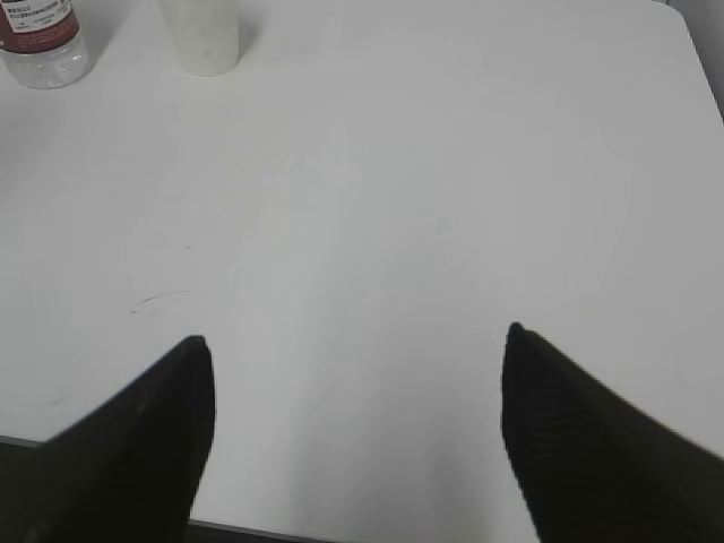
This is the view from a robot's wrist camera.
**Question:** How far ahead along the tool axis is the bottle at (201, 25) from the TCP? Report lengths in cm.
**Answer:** 39.1 cm.

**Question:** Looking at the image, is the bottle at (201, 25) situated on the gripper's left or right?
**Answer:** Left.

